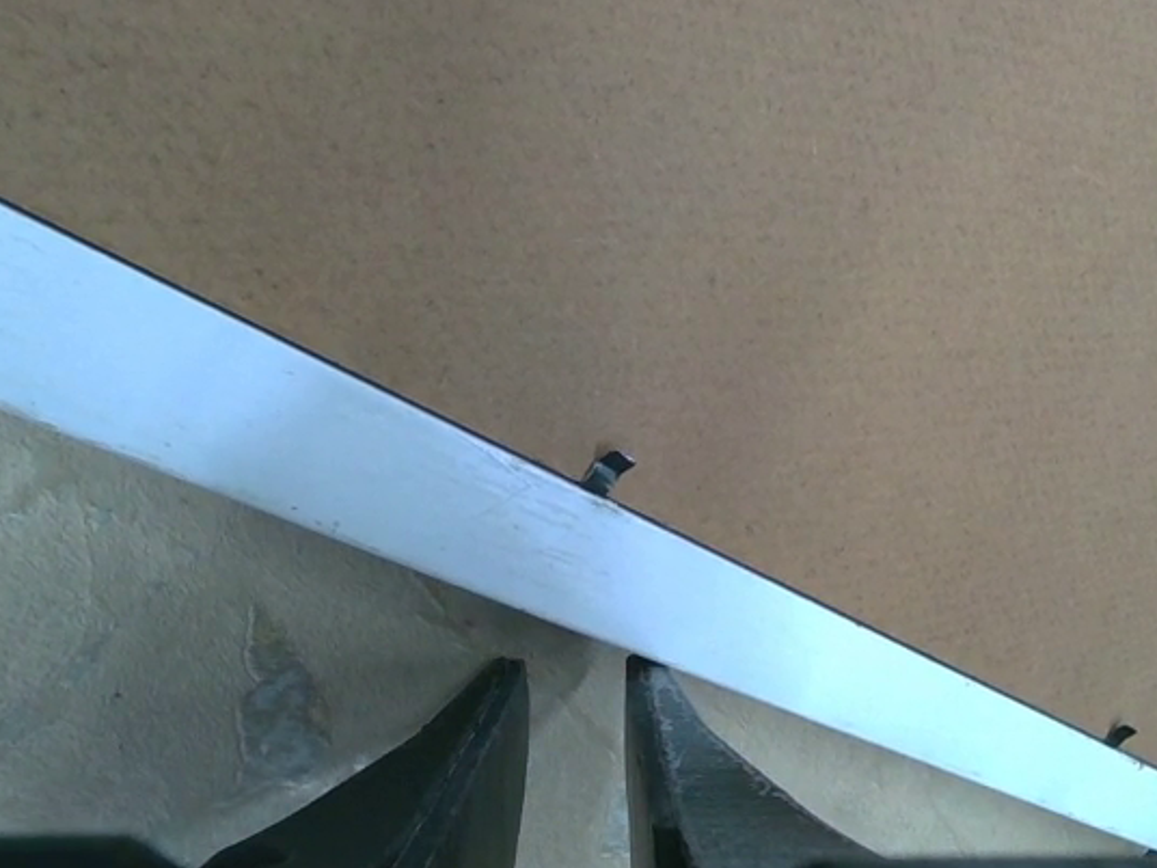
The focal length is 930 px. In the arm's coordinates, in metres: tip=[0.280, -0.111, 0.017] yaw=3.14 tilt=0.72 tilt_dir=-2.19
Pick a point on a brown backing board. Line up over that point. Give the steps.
Brown backing board: at (991, 273)
Spot straight below the gripper: (558, 656)
Offset right in the picture ≈ 0.076 m
Offset up in the picture ≈ 0.062 m
Picture right, in the arm's axes = (cos(yaw), sin(yaw)) = (cos(3.14), sin(3.14)) = (-1.000, 0.002)
Picture up, in the arm's axes = (-sin(yaw), cos(yaw)) = (-0.002, -1.000)
Move = offset right × picture right + offset up × picture up = 0.076 × (-1.000, 0.002) + 0.062 × (-0.002, -1.000) = (-0.076, -0.062) m
Goal = tip + move = (0.280, -0.111) + (-0.076, -0.062) = (0.204, -0.173) m
Length of the move = √((-0.076)² + (-0.062)²) = 0.098 m
Lined up before moving (within 0.02 m)? 0.098 ≥ 0.02, so no
